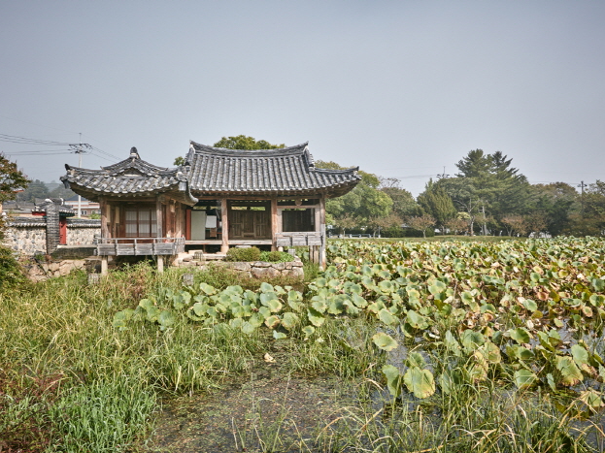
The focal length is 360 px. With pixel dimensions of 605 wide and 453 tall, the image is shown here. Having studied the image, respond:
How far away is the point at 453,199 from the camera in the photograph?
4456cm

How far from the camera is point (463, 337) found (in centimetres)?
407

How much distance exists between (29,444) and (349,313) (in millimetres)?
4391

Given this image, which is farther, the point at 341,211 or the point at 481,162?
the point at 481,162

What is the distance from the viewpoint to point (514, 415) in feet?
10.1

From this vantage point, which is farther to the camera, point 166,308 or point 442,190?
point 442,190

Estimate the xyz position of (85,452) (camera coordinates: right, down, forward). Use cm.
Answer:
(-164, 171, 271)

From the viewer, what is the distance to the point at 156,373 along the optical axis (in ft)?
13.2

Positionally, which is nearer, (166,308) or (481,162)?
(166,308)

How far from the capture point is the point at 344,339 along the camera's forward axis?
4.91 metres

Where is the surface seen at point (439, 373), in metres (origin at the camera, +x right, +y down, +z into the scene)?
(1.43, 1.54, 3.85)

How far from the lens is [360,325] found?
552cm

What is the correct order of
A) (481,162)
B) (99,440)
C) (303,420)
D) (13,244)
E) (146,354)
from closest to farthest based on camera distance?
(99,440)
(303,420)
(146,354)
(13,244)
(481,162)

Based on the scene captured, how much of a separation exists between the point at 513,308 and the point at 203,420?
4641 mm

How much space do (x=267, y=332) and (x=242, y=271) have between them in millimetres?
4379

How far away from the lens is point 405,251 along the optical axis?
11.6 metres

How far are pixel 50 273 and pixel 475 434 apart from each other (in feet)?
34.9

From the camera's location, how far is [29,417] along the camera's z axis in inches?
101

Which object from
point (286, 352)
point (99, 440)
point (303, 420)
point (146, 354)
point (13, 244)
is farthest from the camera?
point (13, 244)

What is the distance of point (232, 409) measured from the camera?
3555mm

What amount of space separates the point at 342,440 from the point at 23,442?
92.6 inches

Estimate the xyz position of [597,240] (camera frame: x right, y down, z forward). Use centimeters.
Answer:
(1690, 78, 2129)

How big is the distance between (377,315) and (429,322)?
2.45 feet
